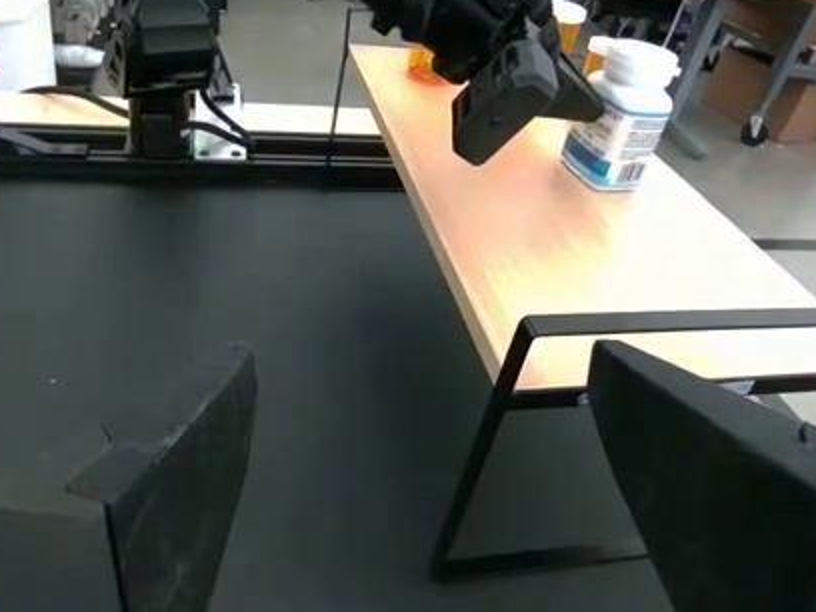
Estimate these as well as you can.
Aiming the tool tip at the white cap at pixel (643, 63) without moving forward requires 157 millimetres to the right and 28 millimetres up.
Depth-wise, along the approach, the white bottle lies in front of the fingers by 298 millimetres.
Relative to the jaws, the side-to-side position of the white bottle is 143 millimetres to the right.
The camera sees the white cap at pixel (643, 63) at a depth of 380 millimetres.
